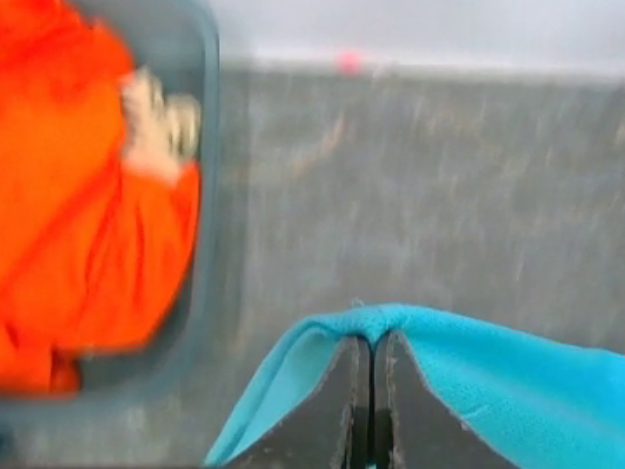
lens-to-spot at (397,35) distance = 0.619 metres.
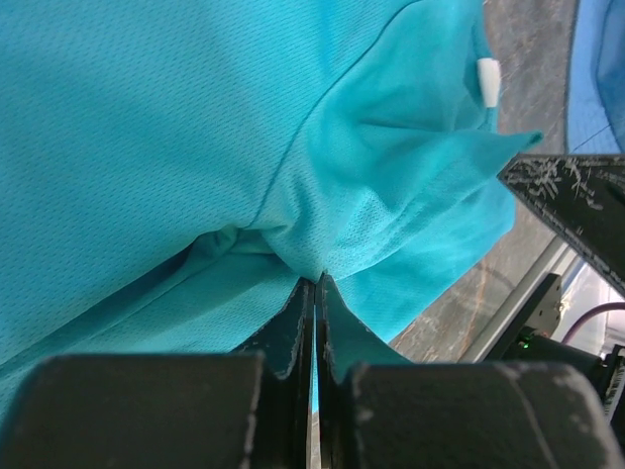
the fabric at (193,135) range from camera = 0.119 metres.
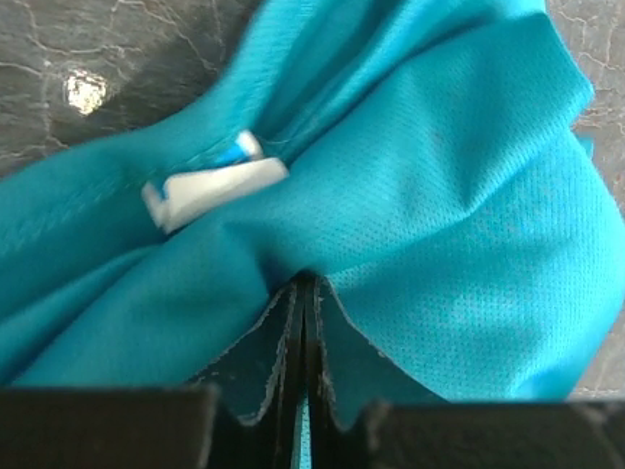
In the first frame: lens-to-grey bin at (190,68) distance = 0.595 metres.
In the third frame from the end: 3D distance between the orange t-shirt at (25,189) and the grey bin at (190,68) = 0.173 metres.
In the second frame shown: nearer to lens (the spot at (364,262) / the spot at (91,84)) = The spot at (91,84).
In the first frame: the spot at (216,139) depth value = 0.541 metres.
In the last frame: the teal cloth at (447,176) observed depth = 0.138 metres.
